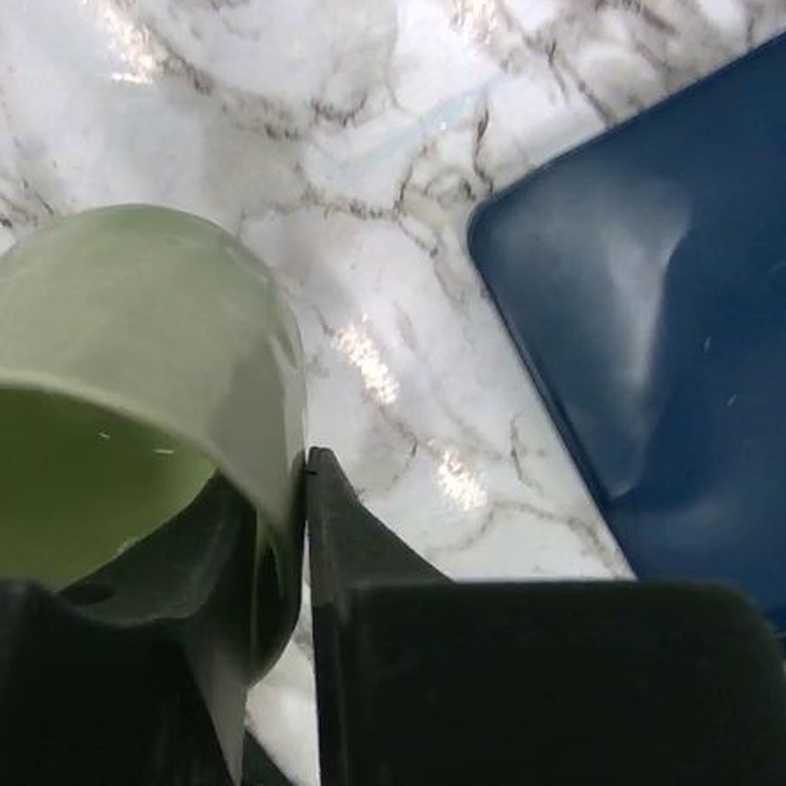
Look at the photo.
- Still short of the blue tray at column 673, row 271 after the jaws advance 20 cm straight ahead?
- no
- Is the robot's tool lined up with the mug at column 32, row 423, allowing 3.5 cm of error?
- no
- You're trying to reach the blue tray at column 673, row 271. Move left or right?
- Right, that's it.
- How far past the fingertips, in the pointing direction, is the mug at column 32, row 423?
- 1.6 cm more.
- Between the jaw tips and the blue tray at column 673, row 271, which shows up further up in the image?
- In the image, the blue tray at column 673, row 271 appears further up.
